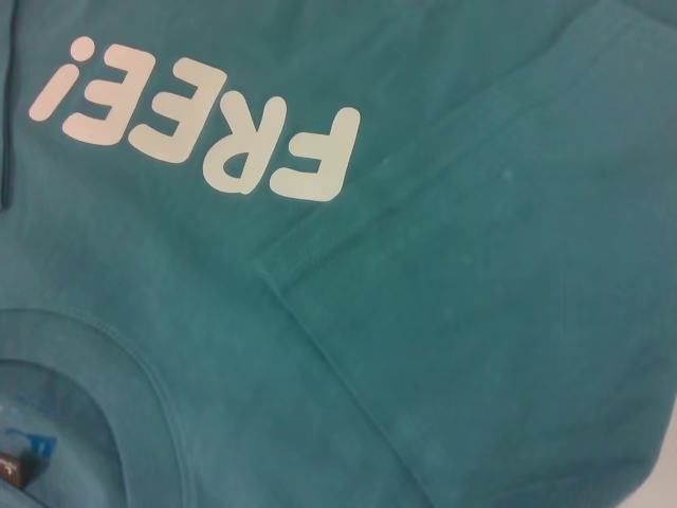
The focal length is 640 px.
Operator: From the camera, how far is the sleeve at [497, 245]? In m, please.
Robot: I'd estimate 0.262 m.
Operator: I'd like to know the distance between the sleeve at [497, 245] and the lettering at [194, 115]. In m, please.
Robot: Close to 0.160 m.
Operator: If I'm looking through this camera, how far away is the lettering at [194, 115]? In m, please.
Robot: Approximately 0.316 m.
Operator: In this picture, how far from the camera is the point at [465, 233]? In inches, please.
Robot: I'd estimate 10.5 in.
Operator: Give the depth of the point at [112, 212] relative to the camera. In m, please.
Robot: About 0.309 m from the camera.
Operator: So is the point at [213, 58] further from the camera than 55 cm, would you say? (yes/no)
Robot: No.
